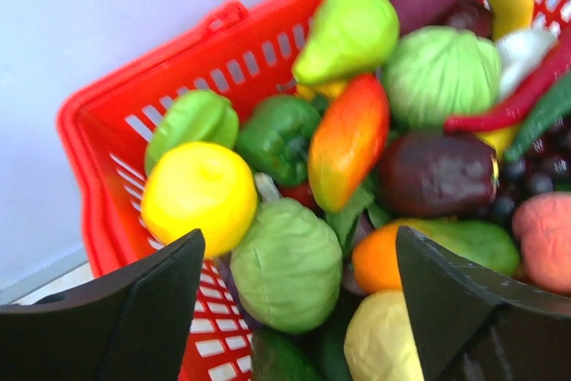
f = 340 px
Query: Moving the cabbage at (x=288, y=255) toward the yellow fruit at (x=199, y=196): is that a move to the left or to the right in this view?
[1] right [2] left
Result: [2] left
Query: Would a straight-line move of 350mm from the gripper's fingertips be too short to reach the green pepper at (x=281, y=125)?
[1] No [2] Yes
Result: [1] No
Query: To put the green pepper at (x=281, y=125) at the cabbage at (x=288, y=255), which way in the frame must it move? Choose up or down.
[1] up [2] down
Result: [2] down
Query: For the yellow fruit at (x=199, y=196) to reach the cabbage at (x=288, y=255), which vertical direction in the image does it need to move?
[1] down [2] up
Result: [1] down
